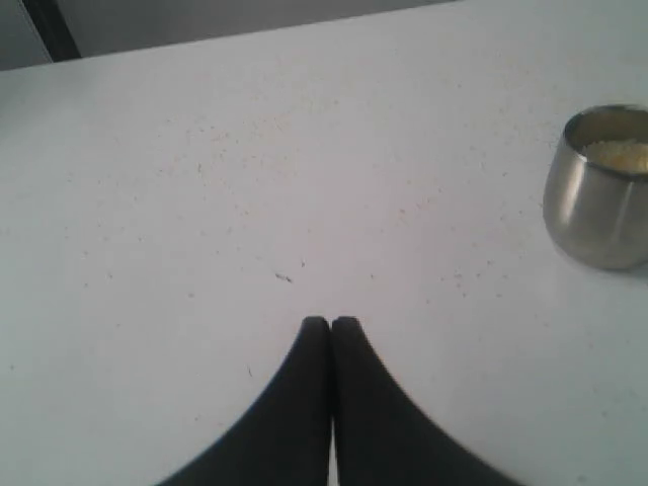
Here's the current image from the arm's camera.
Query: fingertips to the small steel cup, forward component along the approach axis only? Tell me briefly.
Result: 15.6 cm from the fingertips.
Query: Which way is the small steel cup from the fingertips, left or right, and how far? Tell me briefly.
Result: Probably 14.5 cm right.
